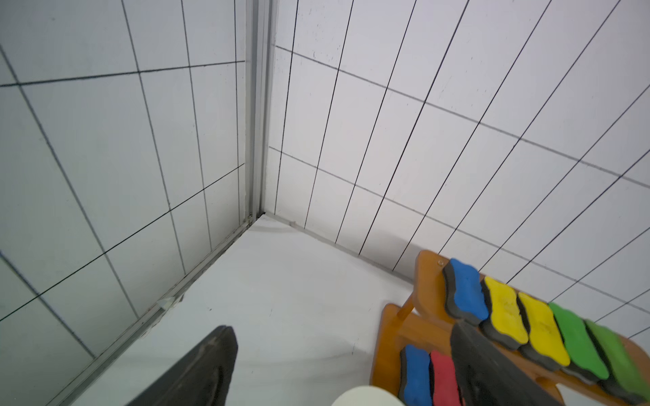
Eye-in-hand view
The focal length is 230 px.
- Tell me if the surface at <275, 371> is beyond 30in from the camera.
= No.
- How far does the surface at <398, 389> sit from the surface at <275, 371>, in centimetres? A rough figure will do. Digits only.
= 17
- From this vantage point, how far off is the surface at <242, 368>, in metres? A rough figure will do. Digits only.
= 0.29
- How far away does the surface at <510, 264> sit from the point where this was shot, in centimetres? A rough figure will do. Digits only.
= 40
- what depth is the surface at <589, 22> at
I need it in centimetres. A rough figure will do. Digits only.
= 25
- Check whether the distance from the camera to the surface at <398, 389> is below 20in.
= Yes.
